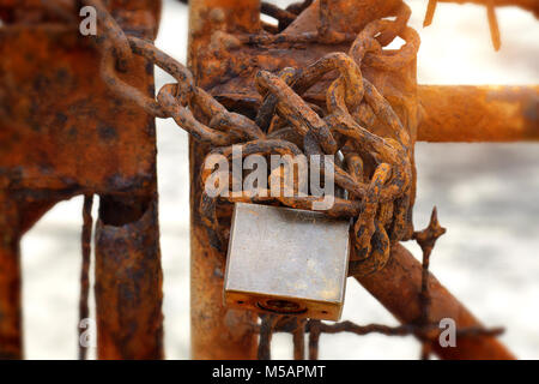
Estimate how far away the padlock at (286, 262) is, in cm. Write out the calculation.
Edges: (226, 255), (348, 272)
True size ~ 5.9 cm
Size in pixels = sqrt((348 - 226)**2 + (272 - 255)**2) = 123 px
Focal length ~ 1460 px
Distance = focal length * true size / size in pixels = 1460 * 5.9 / 123 = 70.0 cm
